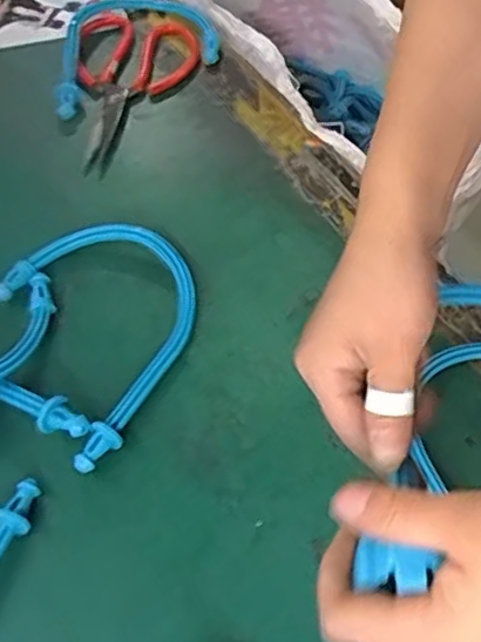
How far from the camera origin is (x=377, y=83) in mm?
886

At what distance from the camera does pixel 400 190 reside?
29.9 centimetres

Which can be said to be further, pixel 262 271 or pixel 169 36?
pixel 169 36

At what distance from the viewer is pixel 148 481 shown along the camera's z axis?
0.473 metres

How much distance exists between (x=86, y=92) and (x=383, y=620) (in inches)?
20.29

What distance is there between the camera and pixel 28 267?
1.758ft

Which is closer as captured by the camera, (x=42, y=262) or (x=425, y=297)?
(x=425, y=297)

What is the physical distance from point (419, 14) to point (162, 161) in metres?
0.330

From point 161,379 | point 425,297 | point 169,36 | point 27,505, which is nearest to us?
point 425,297

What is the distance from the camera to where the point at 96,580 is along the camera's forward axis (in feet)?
1.475

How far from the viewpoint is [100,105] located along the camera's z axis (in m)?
0.632

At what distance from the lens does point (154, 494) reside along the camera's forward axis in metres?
0.470

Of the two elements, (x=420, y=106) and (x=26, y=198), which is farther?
(x=26, y=198)

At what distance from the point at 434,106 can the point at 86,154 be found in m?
0.381

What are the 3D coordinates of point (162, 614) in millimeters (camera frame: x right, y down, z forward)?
(-41, 166, 441)

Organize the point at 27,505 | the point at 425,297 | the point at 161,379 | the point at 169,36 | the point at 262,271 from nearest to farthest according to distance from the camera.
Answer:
the point at 425,297
the point at 27,505
the point at 161,379
the point at 262,271
the point at 169,36

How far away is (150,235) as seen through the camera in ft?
1.826

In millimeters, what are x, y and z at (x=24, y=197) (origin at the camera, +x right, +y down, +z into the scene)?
(-169, -101, 578)

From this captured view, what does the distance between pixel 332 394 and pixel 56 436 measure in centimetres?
22.2

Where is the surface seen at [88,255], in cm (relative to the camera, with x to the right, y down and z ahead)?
(-11.2, -5.3, 55.1)

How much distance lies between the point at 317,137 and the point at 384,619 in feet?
1.470

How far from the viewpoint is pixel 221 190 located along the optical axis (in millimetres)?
596

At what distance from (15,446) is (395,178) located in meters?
0.304
